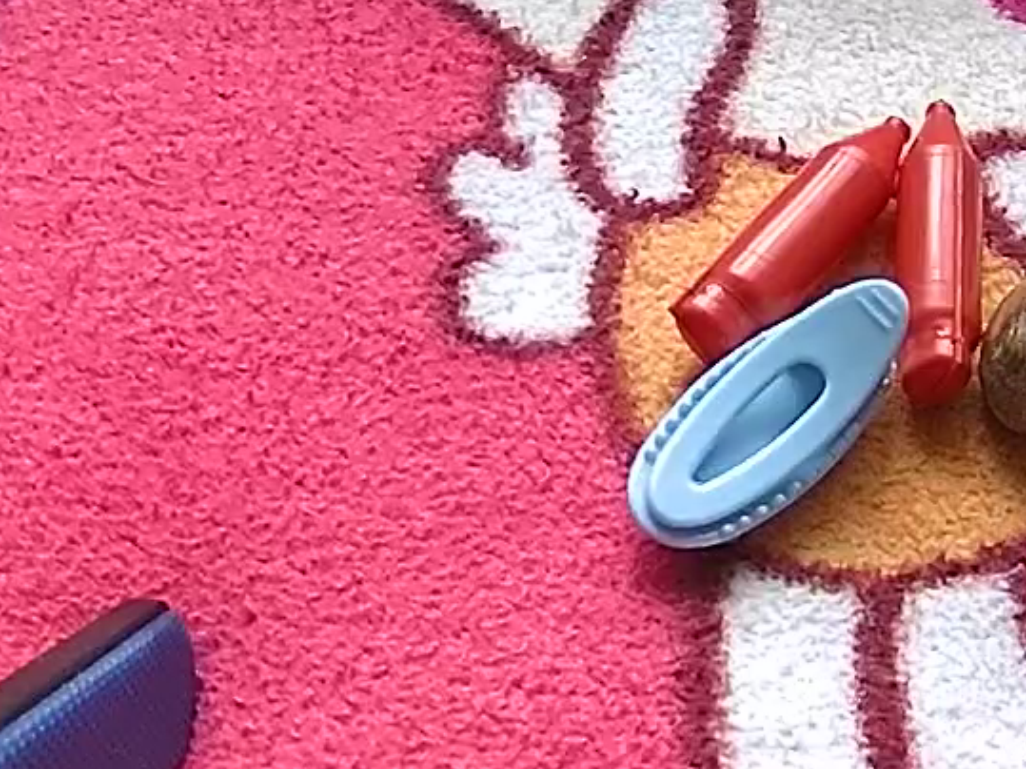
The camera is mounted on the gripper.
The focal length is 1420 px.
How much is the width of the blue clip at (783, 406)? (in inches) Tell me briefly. 0.7 inches, roughly.
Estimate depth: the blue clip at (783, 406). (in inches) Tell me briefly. About 6.2 inches.
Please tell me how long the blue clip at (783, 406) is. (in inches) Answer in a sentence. I'd say 1.5 inches.
